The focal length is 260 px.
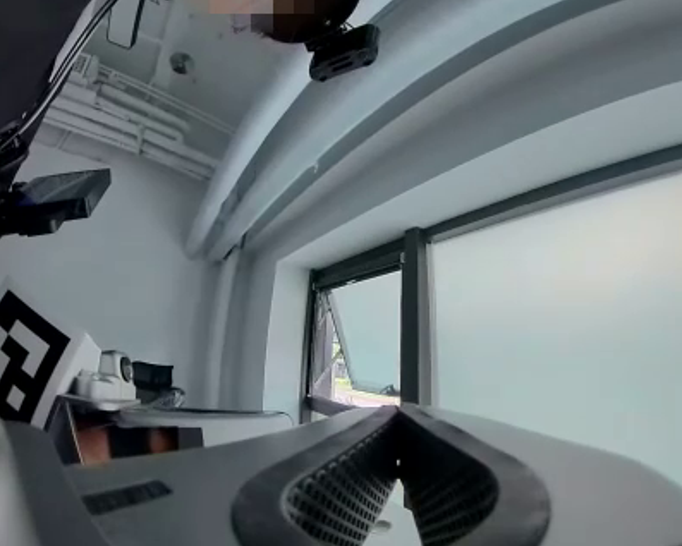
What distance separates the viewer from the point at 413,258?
1.103 metres

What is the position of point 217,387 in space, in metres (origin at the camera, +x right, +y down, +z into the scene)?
(-0.985, 0.870, 1.911)

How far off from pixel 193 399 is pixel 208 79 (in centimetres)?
273.1

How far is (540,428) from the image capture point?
59.9 centimetres

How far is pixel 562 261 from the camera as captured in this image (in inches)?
25.95

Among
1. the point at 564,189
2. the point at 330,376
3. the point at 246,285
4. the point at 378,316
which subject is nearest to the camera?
the point at 564,189

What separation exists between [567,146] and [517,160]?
15.3 cm

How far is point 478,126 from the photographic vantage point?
25.89 inches

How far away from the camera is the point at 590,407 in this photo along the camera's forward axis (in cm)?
49.4

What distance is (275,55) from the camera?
1.704 meters

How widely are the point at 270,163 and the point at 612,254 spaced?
4.511 ft

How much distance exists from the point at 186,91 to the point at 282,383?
2.599 metres

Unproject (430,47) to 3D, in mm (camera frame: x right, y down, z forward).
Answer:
(205, -602, 530)

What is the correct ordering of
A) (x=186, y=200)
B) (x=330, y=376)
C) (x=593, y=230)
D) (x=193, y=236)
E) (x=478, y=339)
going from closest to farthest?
1. (x=593, y=230)
2. (x=478, y=339)
3. (x=330, y=376)
4. (x=193, y=236)
5. (x=186, y=200)

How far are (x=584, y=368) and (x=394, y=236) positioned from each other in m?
0.953

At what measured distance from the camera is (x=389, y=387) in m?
1.388

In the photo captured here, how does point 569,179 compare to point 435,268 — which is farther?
point 435,268

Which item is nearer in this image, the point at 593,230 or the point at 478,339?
the point at 593,230

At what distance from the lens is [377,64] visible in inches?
24.38

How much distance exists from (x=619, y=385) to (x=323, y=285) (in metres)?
1.553

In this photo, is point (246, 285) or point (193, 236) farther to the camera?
point (246, 285)

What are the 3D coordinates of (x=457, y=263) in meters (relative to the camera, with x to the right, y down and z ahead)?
(0.481, -0.040, 1.000)

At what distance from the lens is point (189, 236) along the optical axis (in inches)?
81.44
